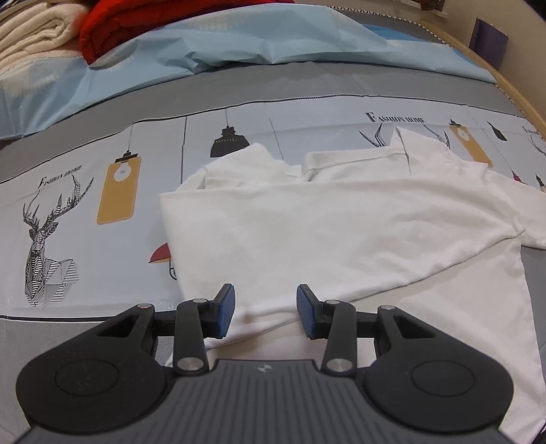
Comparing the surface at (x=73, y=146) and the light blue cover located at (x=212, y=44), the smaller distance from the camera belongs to the surface at (x=73, y=146).
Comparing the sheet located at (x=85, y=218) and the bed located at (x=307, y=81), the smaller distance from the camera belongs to the sheet.
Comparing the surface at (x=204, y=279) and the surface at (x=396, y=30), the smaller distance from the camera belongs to the surface at (x=204, y=279).
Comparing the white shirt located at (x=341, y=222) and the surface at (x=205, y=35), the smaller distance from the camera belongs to the white shirt located at (x=341, y=222).
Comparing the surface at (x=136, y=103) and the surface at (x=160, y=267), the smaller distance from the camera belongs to the surface at (x=160, y=267).
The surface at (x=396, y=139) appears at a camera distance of 14.0 inches.
